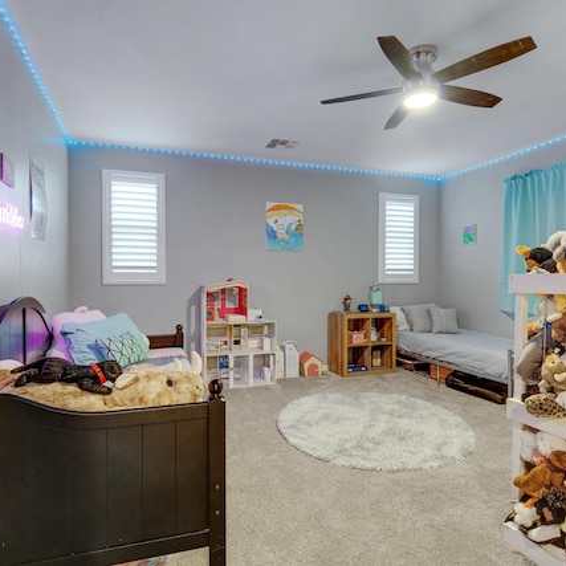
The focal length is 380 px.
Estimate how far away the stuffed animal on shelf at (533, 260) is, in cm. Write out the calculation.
Opposite edges: (516, 253), (552, 254)
True size ≈ 14.6 cm
Size in pixels = √((552 - 516)² + (254 - 253)²) = 36 px
Depth = focal length × true size / size in pixels = 380 × 14.6 / 36 = 154.1 cm
